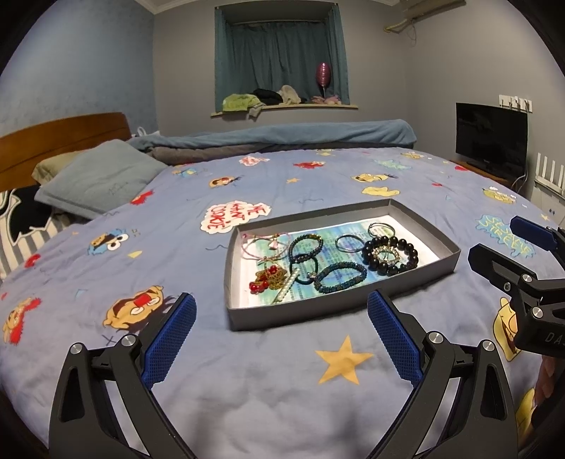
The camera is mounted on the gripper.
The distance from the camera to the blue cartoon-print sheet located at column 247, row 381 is 15.3 cm.
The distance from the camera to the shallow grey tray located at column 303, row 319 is 20.7 cm.
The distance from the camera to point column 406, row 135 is 110.2 cm.
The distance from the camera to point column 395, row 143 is 112.8 cm.
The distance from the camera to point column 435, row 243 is 26.4 cm.
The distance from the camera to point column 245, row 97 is 196.9 cm.
